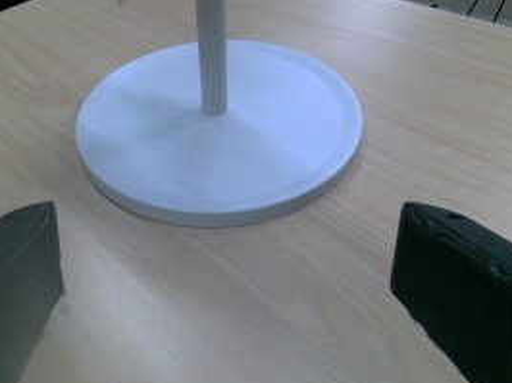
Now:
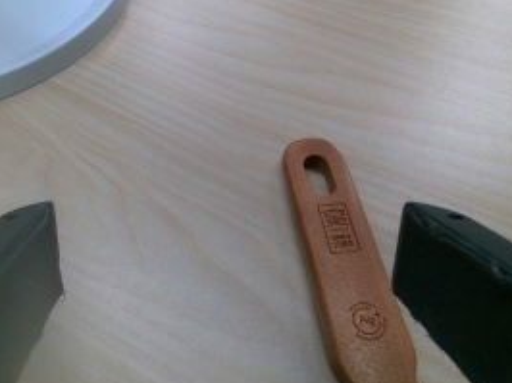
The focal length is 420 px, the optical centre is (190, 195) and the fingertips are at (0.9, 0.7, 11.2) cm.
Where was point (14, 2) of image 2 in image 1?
[271, 134]
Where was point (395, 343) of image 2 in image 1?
out of view
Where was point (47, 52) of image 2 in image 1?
[310, 188]
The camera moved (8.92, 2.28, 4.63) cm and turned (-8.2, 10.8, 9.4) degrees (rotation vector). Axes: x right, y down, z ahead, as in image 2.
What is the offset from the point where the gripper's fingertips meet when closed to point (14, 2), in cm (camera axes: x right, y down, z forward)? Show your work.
In image 1: (271, 134)
Lens distortion: small
With the camera's turn undone = (271, 134) rotated by (8.2, -10.8, -9.4) degrees = (176, 66)
Shift in x = 176 - 14 = 162 px
Pixels from centre = 176 - 190 = -14 px
Depth = (focal length * move right - pixels from centre * move ahead) / shift = (420 * 8.92 - (-14) * 4.63) / 162 = (3746.4 - (-64.82)) / 162 = 3811.22 / 162 = 23.5 cm
Right of the camera = (x - centre x) * depth / focal length = (14 - 190) * 23.5 / 420 = -9.8 cm
Down from the camera = (y - centre y) * depth / focal length = (2 - 195) * 23.5 / 420 = -10.8 cm
Offset = (right, down, depth) - fingertips = (-9.8, -10.8, 23.5) - (0.9, 0.7, 11.2) = (-10.7, -11.5, 12.3) cm
Would the fingertips close on that exact spot? no
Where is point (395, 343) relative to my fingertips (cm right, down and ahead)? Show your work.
In image 1: out of view, so can't triangulate
Depth by eye ~ 12.5 cm
Right of the camera = (x - centre x) * depth / focal length = (395 - 190) * 12.5 / 420 = 6.1 cm
Down from the camera = (y - centre y) * depth / focal length = (343 - 195) * 12.5 / 420 = 4.4 cm
Offset = (right, down, depth) - fingertips = (6.1, 4.4, 12.5) - (0.9, 0.7, 11.2) = (5.2, 3.7, 1.3) cm
Would the fingertips close on that exact spot? no
